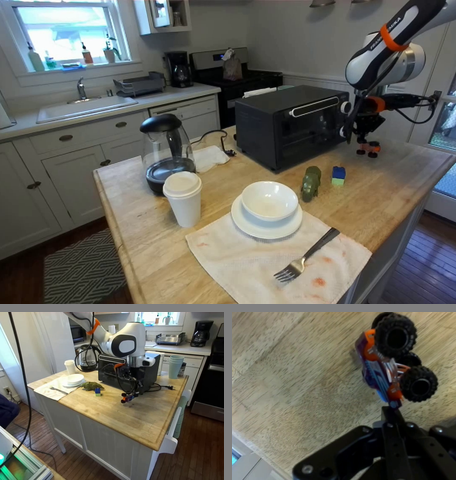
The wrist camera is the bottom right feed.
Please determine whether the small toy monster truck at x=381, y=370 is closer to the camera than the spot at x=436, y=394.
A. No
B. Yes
B. Yes
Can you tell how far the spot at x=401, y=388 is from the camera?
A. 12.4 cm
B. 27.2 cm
A. 12.4 cm
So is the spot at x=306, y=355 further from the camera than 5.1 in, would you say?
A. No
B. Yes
B. Yes
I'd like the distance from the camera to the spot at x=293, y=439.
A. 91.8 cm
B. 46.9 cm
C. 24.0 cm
C. 24.0 cm
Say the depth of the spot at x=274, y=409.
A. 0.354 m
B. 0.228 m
B. 0.228 m
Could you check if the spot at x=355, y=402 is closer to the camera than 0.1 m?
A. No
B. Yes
A. No
